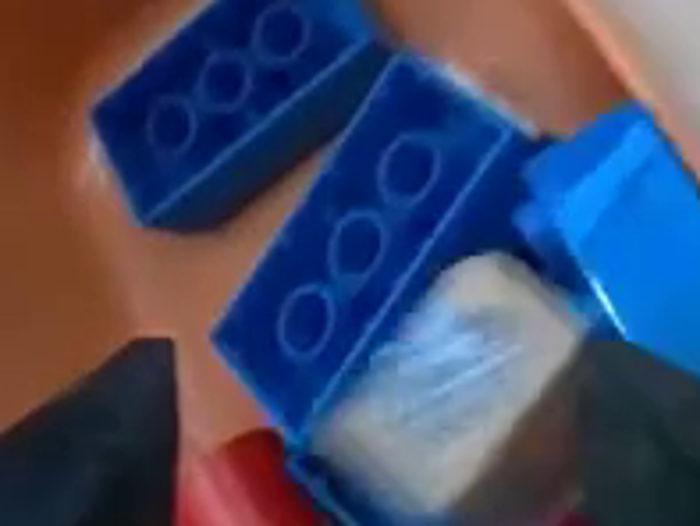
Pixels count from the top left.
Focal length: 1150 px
What depth would a depth sensor at the camera report for pixel column 175, row 289 (inches)?
10.2 inches.
Is pixel column 271, row 406 less than 6 inches out from the lens? True or false?
False.
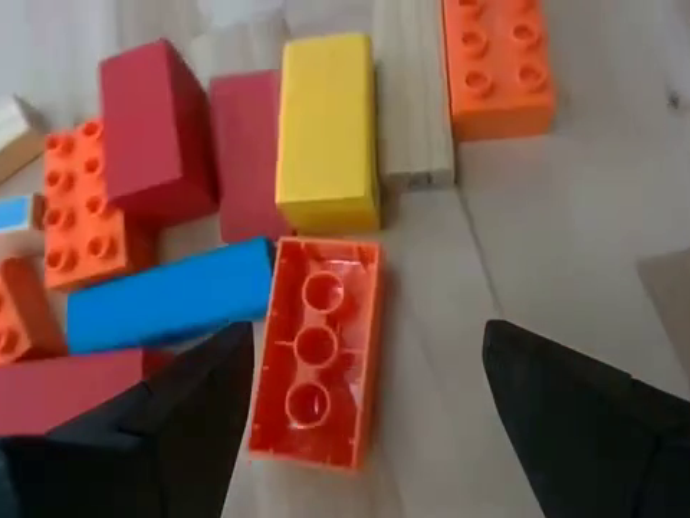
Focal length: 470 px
What depth would a depth sensor at the camera report for pixel column 598, row 334 (inches)?
5.6 inches.
Is pixel column 528, row 68 less than 8 inches out from the lens? True or false?
True.
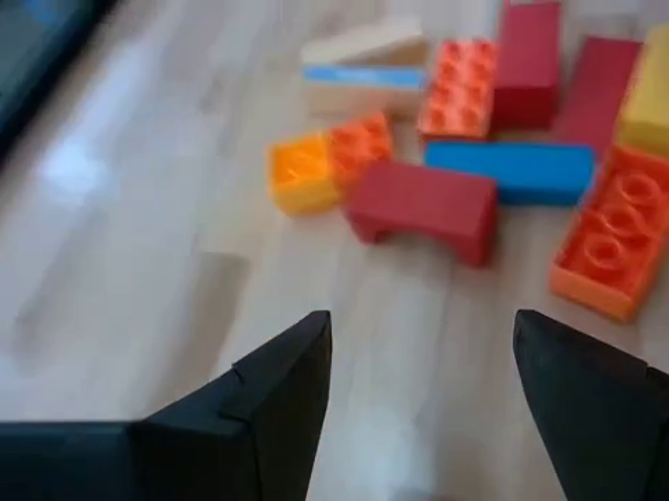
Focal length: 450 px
What depth would a depth sensor at the camera report for pixel column 300, row 52 (inches)?
12.0 inches.
Is pixel column 363, row 213 less than 20 inches out from the lens? True or false?
True.
